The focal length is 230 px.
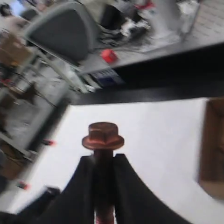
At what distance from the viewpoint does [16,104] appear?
8.224 ft

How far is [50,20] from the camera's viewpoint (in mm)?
1077

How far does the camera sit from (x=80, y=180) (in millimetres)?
91

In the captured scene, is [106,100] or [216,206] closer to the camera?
[216,206]

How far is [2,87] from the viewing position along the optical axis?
2134 mm

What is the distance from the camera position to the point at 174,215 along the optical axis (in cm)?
7.0

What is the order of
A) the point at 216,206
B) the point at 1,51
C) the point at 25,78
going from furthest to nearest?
the point at 25,78
the point at 1,51
the point at 216,206

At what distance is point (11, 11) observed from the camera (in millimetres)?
3217

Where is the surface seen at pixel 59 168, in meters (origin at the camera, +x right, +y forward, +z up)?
(-0.149, 0.656, -0.161)

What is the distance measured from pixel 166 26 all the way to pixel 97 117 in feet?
1.05

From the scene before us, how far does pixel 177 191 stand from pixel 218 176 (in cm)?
7.2

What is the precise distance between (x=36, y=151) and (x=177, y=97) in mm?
2087

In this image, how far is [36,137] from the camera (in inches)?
97.87

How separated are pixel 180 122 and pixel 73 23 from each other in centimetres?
80.0

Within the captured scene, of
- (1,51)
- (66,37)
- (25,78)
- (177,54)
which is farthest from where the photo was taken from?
(25,78)

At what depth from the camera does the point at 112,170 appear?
0.340 ft

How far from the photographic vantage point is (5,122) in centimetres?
240.5

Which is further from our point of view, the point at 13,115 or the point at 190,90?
the point at 13,115

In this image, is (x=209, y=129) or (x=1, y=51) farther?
(x=1, y=51)

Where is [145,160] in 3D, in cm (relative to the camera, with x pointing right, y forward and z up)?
(6.9, 49.4, -10.3)

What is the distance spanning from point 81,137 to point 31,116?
75.12 inches

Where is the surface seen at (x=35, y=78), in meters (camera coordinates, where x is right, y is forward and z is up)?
(-0.998, 2.942, 0.430)

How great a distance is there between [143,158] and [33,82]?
245.9 centimetres
